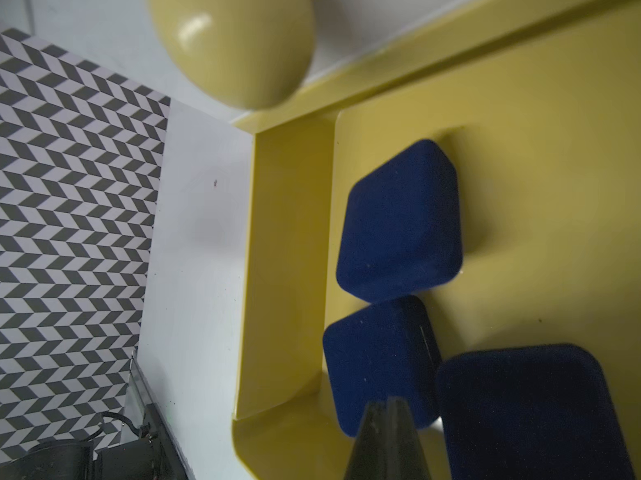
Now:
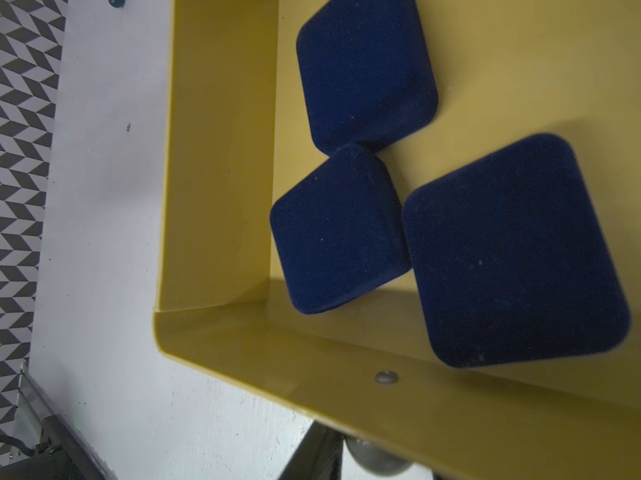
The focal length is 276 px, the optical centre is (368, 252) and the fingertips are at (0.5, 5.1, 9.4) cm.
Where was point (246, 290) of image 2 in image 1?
[303, 385]
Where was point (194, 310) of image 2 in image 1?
[263, 411]
